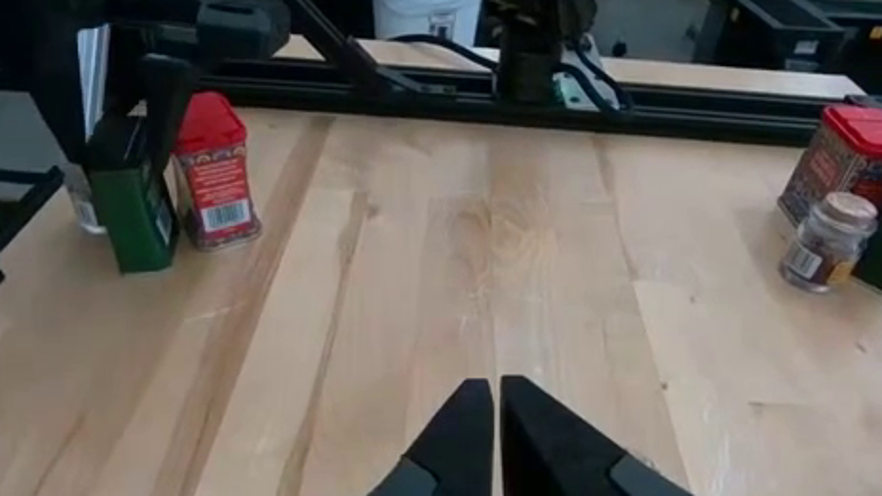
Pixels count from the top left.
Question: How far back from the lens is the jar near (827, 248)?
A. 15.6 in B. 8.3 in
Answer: A

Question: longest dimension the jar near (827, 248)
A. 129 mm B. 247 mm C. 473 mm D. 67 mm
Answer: D

